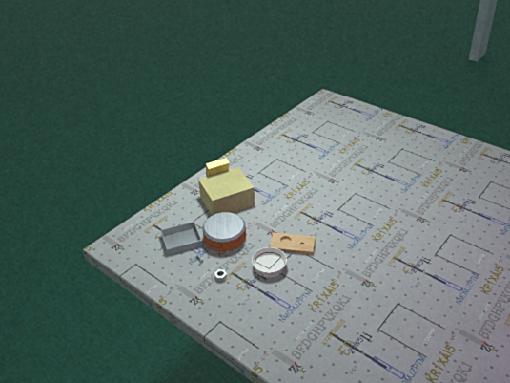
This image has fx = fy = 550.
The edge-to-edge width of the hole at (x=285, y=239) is 22 mm.
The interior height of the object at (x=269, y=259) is 14 mm.
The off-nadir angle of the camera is 52°.
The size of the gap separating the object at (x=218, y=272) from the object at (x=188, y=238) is 82 mm.
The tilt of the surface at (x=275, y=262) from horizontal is 1°.
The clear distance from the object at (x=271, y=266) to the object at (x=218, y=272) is 51 mm.
